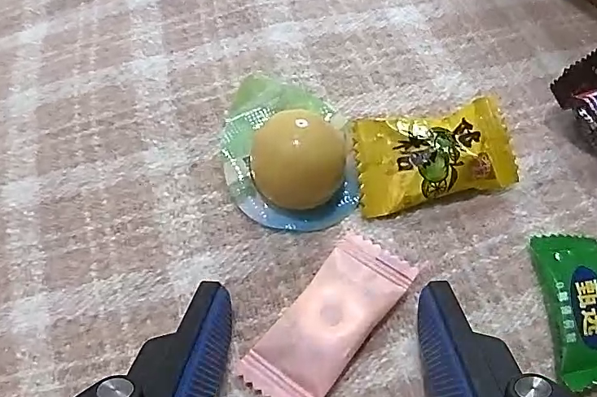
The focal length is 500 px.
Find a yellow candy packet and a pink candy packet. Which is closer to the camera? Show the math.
Yellow candy packet: pixel (435, 155), depth ≈ 13.4 cm
Pink candy packet: pixel (329, 330), depth ≈ 11.3 cm
Comparison: 11.3 < 13.4
Answer: pink candy packet
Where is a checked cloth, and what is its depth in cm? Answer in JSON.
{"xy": [11, 129], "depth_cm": 14.1}
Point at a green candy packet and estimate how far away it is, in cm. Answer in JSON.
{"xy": [581, 312], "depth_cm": 11.5}
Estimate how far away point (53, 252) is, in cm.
12.1
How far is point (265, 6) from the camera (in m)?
0.17
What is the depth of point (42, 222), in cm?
12.5
